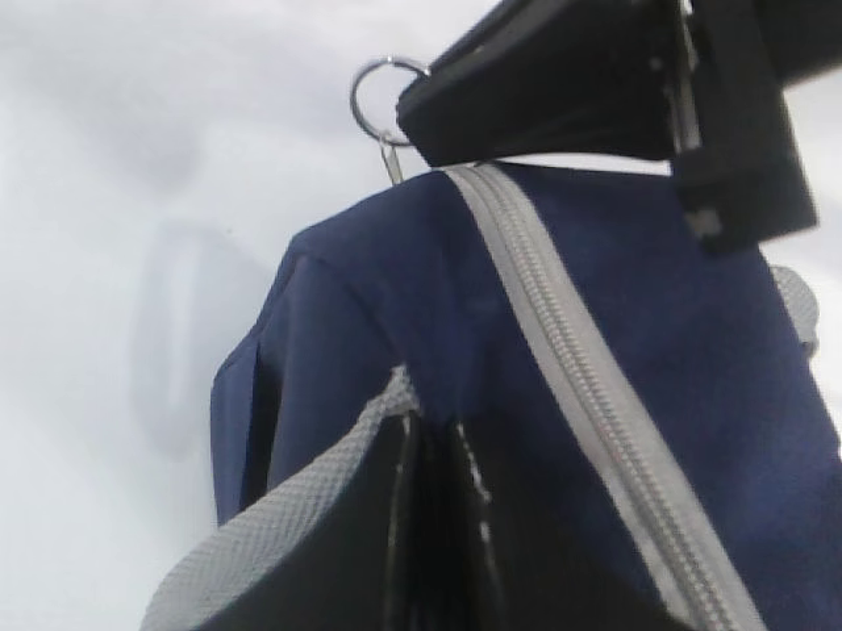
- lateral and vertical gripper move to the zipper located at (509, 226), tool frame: 1.4 cm to the right, then 4.3 cm up
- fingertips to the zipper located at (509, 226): 5.1 cm
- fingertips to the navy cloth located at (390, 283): 3.9 cm
